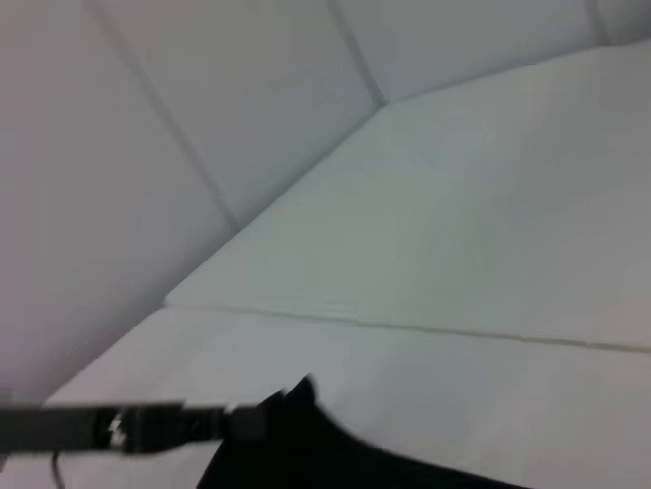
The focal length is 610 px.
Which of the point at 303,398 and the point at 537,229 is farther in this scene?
the point at 537,229

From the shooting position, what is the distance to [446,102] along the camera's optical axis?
98.4 cm

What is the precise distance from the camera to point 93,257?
0.814 meters

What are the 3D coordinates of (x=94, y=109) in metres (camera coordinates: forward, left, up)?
(0.804, 0.307, 0.178)

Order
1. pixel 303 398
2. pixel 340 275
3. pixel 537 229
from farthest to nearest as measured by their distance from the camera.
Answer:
1. pixel 340 275
2. pixel 537 229
3. pixel 303 398

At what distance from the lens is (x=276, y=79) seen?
989mm

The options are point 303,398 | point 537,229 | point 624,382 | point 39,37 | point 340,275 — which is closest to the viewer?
point 624,382

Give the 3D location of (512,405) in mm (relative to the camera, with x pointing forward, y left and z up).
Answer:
(386, -112, -99)

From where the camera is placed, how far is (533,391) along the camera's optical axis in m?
0.389

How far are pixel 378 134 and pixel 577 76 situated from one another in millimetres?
315

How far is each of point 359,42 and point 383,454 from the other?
2.762ft

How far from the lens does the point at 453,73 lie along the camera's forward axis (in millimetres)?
1027

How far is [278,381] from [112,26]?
549 millimetres

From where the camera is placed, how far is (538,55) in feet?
3.059

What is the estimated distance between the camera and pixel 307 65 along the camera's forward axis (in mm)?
1029

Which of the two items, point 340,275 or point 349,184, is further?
point 349,184

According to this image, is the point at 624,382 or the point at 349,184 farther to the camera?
the point at 349,184

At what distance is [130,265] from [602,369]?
64.4 centimetres

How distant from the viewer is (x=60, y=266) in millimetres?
788

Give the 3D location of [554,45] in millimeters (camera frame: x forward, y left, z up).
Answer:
(909, -326, 295)

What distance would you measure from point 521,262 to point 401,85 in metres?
0.647

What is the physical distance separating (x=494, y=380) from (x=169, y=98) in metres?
0.642

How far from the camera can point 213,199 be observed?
36.51 inches
